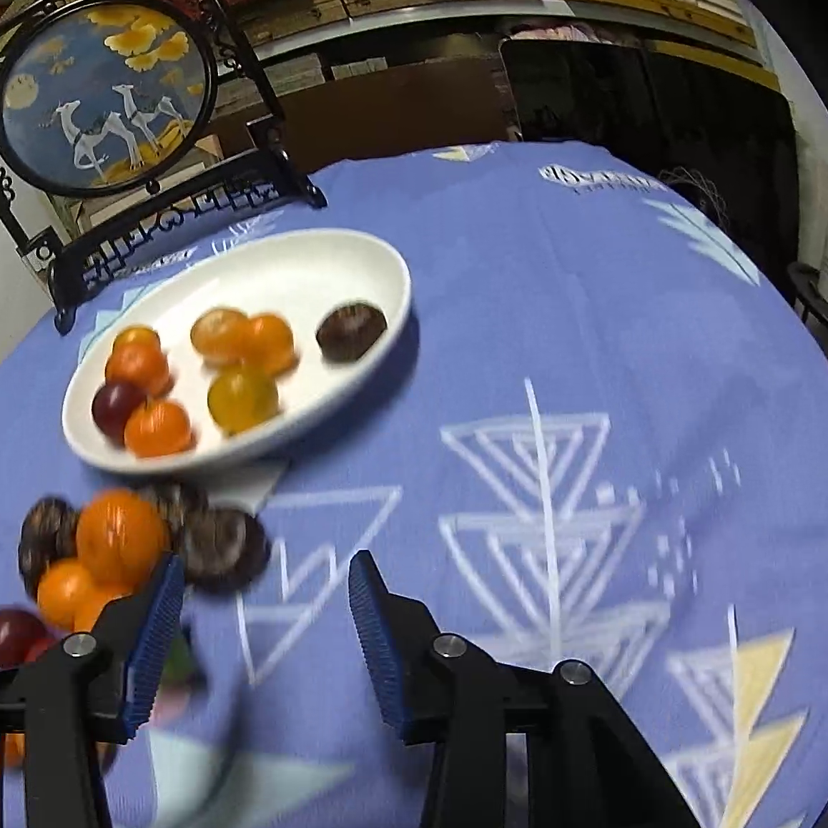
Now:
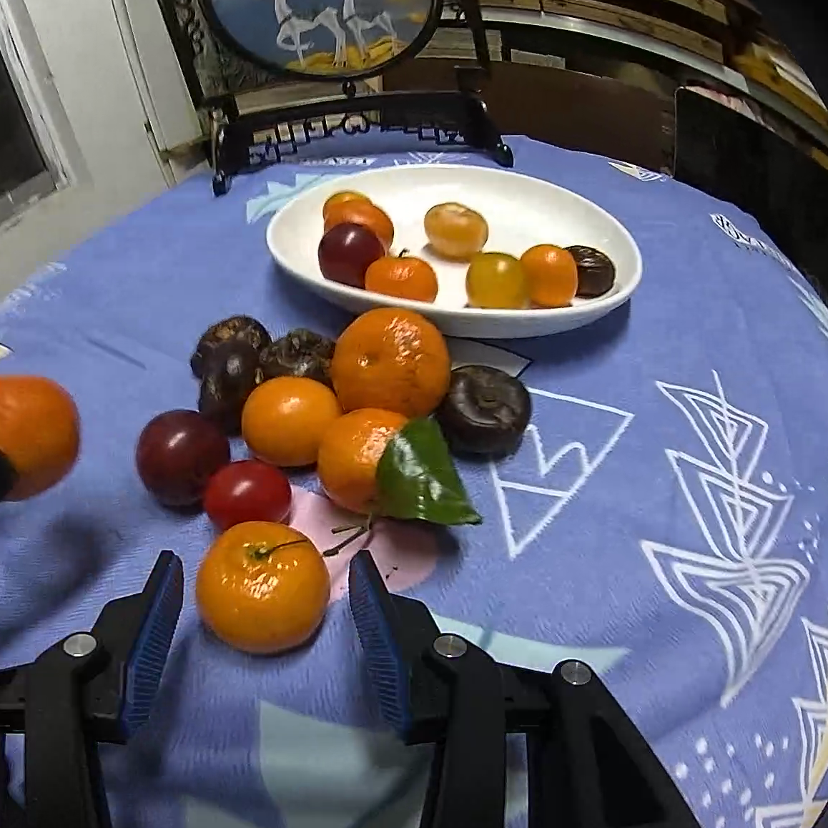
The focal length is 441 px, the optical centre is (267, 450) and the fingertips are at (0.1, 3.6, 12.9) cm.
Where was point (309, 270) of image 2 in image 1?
[88, 436]
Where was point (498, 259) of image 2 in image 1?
[231, 379]
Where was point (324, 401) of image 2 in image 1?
[85, 579]
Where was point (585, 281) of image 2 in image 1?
[351, 346]
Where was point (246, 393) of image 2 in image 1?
[43, 580]
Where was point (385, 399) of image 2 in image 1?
[109, 577]
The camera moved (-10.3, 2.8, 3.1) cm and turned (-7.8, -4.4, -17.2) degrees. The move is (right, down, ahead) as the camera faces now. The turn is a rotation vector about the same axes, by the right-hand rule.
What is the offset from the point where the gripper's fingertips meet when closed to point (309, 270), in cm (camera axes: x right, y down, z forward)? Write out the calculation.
Same point in image 1: (88, 436)
Lens distortion: small
Corrected for the turn = (88, 436) rotated by (7.8, 4.4, 17.2) degrees = (143, 330)
Disparity in x = 143 - 309 = -166 px
Pixels from centre = 143 - 267 = -124 px
Depth = (focal length * move right - pixels from centre * move ahead) / disparity = (441 * (-10.3) - (-124) * 3.1) / (-166) = (-4542.3 - (-384.4)) / (-166) = -4157.9 / (-166) = 25.0 cm
Right of the camera ~ 2.6 cm
Down from the camera ~ -10.9 cm
From the fingertips = (right, down, depth) - fingertips = (2.6, -10.9, 25.0) - (0.1, 3.6, 12.9) = (2.5, -14.5, 12.1) cm
Between the fingers? no
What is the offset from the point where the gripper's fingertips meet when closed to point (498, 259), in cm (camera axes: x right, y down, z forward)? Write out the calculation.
Same point in image 1: (231, 379)
Lens distortion: too large to triangulate
Depth ~ 18.6 cm
Right of the camera ~ 11.7 cm
Down from the camera ~ -9.7 cm
From the fingertips = (right, down, depth) - fingertips = (11.7, -9.7, 18.6) - (0.1, 3.6, 12.9) = (11.6, -13.3, 5.7) cm
Between the fingers? no
